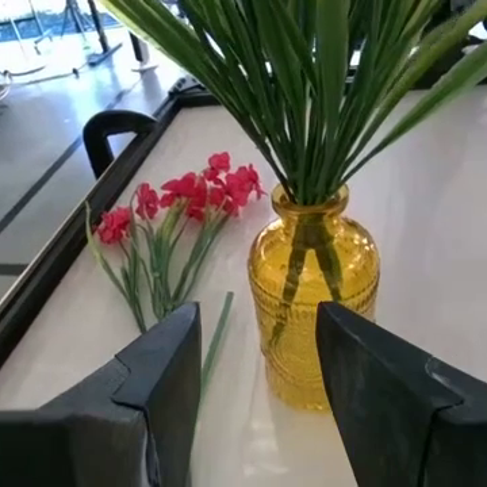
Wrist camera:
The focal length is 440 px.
Must the end effector translate rightward to align with the vase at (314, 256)?
yes

What is the depth value of the vase? I need it in centimetres. Just the number.
19

